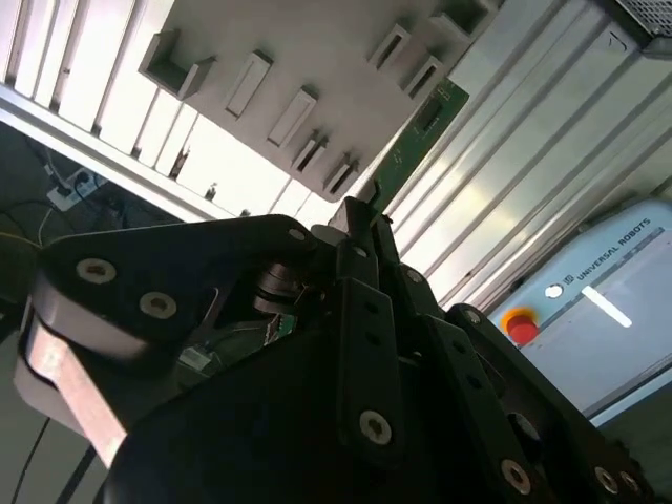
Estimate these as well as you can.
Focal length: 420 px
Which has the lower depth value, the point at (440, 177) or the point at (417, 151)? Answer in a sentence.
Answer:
The point at (417, 151) is nearer.
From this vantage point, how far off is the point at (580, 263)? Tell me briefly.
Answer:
About 15.8 in.
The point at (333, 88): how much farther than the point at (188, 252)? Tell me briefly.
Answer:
Around 10.4 in deeper.
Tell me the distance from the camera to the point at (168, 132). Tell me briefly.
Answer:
About 15.4 in from the camera.
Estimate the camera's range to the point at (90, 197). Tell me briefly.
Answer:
51.0 in or so.
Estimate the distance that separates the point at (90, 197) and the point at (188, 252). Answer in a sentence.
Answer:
They're about 55.9 in apart.
